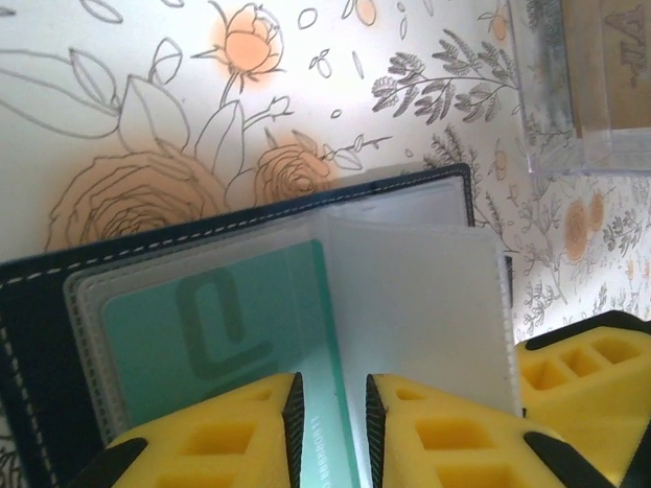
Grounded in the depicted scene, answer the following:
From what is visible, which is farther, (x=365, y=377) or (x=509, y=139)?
(x=509, y=139)

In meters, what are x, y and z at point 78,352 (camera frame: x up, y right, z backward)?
(-0.021, -0.047, -0.077)

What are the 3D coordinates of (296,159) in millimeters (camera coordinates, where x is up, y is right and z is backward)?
(24, -8, -115)

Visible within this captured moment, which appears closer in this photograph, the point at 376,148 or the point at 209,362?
the point at 209,362

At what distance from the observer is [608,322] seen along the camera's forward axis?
13.2 cm

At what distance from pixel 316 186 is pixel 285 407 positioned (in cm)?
6.5

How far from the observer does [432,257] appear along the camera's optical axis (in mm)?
82

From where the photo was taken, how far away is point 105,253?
7.8cm

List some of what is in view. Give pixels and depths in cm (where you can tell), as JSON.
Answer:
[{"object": "clear plastic box", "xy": [585, 86]}, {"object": "navy card holder", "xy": [31, 337], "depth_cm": 7.3}, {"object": "frosted sleeve page", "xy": [418, 305], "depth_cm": 8.6}, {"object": "teal credit card", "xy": [167, 347], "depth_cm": 8.3}]

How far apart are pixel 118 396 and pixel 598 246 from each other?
1.035 ft

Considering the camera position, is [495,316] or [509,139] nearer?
[495,316]

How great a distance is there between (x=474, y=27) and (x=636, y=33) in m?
0.070

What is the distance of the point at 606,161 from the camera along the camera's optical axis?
0.184 metres

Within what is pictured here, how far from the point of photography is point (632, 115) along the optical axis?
0.592 feet

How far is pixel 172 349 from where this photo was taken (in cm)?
8.4

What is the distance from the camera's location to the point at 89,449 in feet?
0.263

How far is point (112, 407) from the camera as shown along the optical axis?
0.080 m

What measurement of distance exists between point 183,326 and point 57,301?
23 mm
